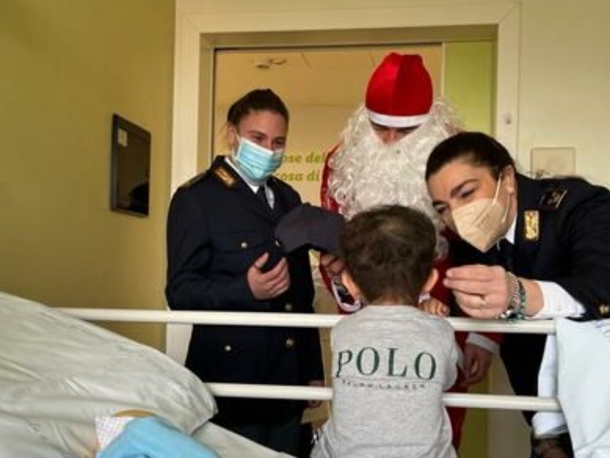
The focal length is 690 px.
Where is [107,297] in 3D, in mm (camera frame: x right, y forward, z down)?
(-701, 2440, 243)

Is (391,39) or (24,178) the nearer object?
(24,178)

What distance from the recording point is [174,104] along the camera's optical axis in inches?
118

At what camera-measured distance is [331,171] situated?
2284 mm

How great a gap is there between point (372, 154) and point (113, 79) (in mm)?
1005

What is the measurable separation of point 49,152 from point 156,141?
2.73 feet

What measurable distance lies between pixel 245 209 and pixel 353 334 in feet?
2.45

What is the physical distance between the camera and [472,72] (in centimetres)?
301

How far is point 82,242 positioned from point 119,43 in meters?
0.78

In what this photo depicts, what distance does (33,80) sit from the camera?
198cm

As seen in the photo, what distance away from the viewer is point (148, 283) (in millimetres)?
2812

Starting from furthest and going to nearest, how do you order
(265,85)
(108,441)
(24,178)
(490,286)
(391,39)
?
(265,85)
(391,39)
(24,178)
(490,286)
(108,441)

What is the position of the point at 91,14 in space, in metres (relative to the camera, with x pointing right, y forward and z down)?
(-0.71, 2.34, -0.72)

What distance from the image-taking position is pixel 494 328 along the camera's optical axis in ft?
4.26

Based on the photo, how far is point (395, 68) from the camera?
214 centimetres

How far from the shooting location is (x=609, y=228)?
1410 millimetres

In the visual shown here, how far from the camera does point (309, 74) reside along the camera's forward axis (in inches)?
198

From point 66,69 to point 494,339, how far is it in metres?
1.52

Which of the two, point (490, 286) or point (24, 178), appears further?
point (24, 178)

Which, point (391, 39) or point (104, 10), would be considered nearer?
point (104, 10)

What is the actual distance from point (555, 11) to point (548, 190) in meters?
1.52

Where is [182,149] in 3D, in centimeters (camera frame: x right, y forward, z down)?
(-53, 299, -34)

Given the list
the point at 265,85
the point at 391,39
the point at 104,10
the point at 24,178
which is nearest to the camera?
the point at 24,178
